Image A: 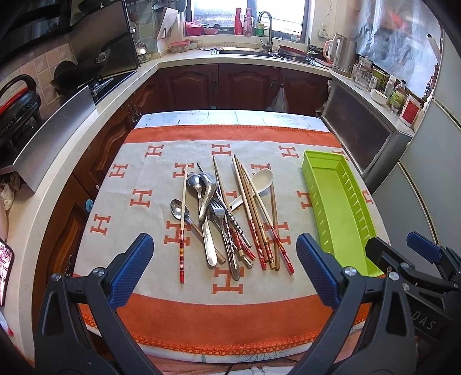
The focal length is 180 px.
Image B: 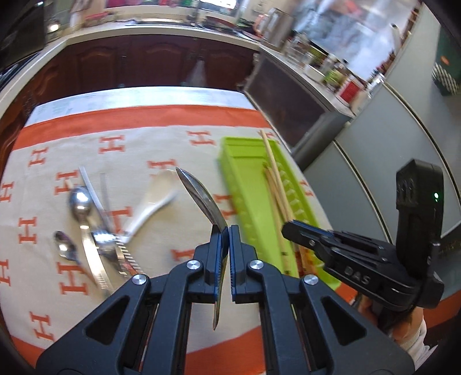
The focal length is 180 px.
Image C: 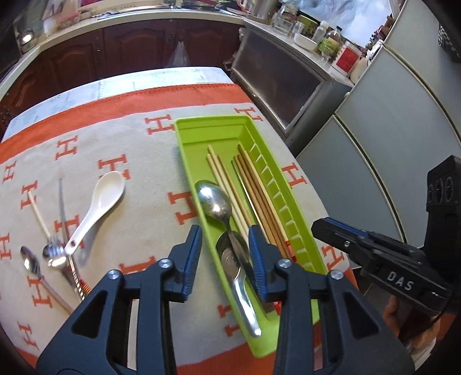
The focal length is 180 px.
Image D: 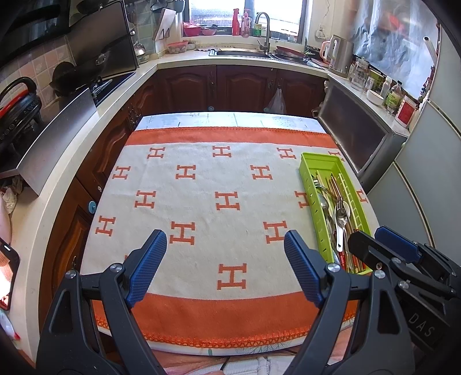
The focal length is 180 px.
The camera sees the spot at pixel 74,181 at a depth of 12.7 inches.
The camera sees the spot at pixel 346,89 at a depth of 28.4 inches.
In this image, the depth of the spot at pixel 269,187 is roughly 15.0 inches.
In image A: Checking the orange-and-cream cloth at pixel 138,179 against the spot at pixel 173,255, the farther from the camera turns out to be the orange-and-cream cloth at pixel 138,179.
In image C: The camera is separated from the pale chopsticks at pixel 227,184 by 9.3 inches.
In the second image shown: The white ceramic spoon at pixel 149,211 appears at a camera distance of 9.0 inches.
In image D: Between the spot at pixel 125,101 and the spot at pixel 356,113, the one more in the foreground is the spot at pixel 125,101.
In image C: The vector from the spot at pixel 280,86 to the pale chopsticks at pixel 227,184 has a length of 25.2 inches.
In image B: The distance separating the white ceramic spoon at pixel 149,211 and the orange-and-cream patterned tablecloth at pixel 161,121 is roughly 7.7 inches.
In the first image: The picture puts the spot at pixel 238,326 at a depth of 7.6 inches.
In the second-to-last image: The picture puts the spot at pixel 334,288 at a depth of 2.0 inches.
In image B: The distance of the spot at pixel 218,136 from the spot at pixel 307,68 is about 27.0 inches.
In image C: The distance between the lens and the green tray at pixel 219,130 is 10.4 inches.
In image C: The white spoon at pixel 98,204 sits 7.1 inches from the camera.
